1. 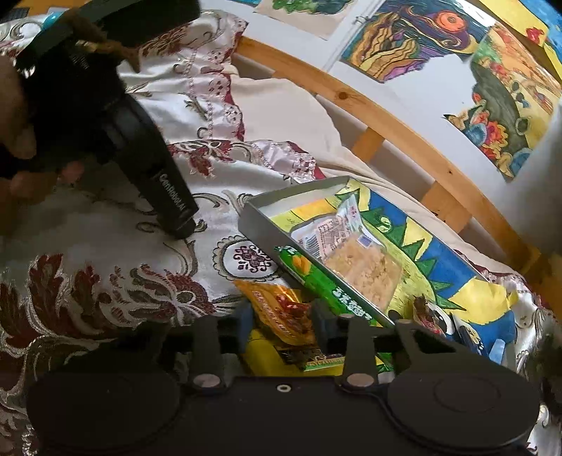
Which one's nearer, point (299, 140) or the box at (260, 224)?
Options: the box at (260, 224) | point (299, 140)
the box at (260, 224)

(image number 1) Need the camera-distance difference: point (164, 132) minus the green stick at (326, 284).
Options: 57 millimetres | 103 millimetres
103 millimetres

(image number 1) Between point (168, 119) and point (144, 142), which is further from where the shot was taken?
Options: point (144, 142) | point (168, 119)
point (168, 119)

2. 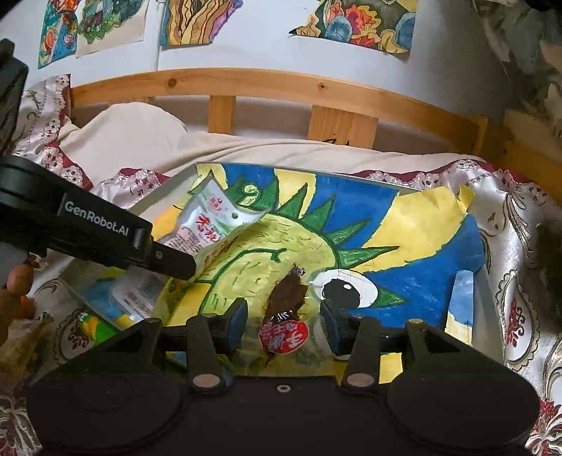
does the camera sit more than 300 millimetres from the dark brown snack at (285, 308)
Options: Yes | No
No

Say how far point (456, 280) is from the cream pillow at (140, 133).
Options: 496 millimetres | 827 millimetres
496 millimetres

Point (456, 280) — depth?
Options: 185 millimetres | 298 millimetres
185 millimetres

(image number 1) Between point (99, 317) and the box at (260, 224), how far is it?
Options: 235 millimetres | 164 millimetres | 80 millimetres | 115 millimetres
164 millimetres

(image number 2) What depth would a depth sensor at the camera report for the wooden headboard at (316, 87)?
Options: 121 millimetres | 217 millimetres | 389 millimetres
389 millimetres

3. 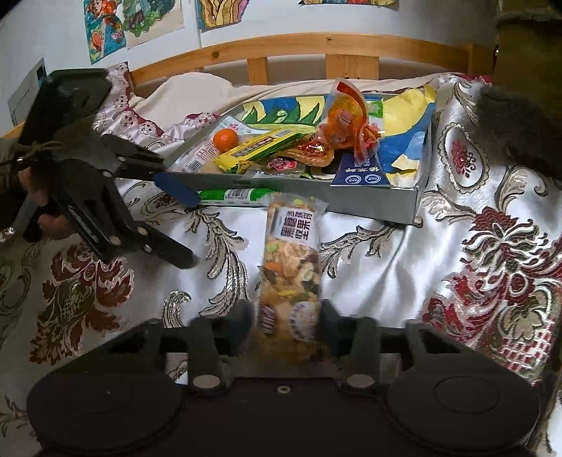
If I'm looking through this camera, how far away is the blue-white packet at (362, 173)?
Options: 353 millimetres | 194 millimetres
194 millimetres

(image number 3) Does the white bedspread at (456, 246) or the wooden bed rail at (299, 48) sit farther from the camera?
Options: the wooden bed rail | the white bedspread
the wooden bed rail

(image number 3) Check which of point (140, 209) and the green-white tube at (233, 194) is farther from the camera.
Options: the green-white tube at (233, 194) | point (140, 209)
point (140, 209)

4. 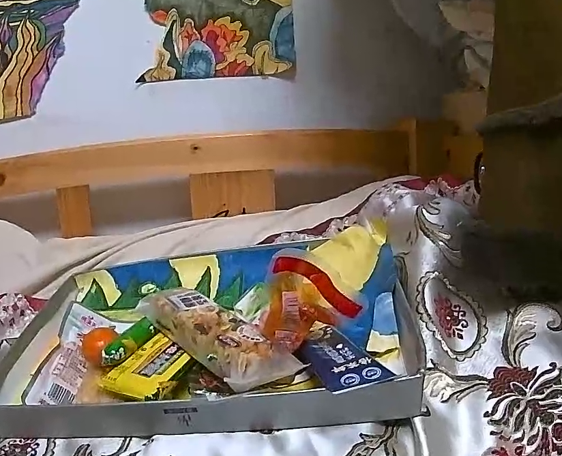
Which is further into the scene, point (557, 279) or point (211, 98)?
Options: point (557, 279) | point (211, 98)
point (211, 98)

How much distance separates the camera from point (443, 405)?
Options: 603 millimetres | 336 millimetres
336 millimetres

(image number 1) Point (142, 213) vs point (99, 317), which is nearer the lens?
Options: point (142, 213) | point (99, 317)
point (99, 317)

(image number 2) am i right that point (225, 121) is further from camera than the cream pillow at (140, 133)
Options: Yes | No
Yes

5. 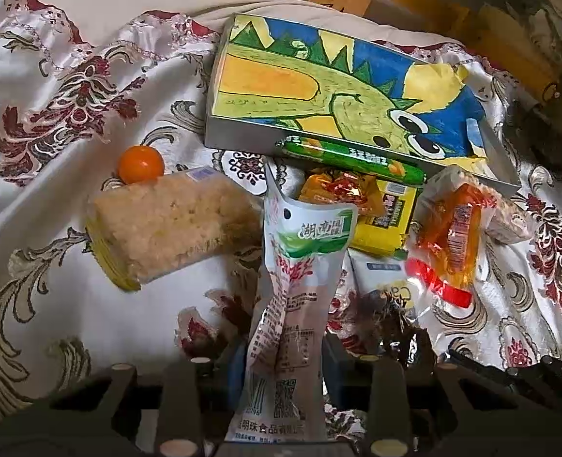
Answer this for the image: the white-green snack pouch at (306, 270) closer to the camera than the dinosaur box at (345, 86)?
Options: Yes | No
Yes

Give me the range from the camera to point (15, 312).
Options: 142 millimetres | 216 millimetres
142 millimetres

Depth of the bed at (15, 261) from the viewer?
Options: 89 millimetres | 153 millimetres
153 millimetres

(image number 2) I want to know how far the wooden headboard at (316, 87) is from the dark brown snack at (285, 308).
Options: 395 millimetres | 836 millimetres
395 millimetres

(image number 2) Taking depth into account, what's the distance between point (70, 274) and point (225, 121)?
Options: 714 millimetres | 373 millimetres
373 millimetres

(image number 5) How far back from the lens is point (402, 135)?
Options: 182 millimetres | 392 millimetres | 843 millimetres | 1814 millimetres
392 millimetres

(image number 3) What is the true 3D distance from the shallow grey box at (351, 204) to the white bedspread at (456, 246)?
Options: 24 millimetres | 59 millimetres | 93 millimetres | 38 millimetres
93 millimetres

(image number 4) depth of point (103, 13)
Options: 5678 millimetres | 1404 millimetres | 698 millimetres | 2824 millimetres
698 millimetres

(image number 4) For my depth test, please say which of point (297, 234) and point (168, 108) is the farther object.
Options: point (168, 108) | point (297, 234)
point (168, 108)

